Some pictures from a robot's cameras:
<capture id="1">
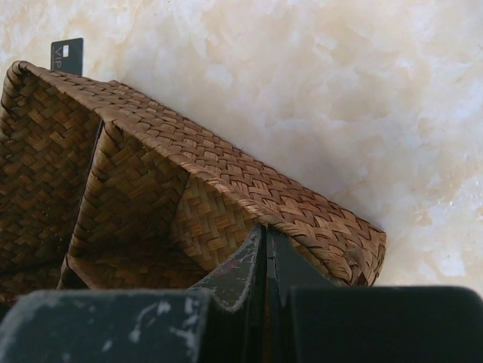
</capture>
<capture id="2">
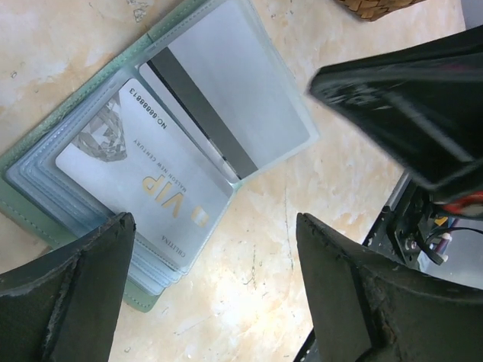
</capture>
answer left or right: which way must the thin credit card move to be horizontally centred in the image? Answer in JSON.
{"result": "right"}
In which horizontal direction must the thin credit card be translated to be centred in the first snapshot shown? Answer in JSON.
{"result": "right"}
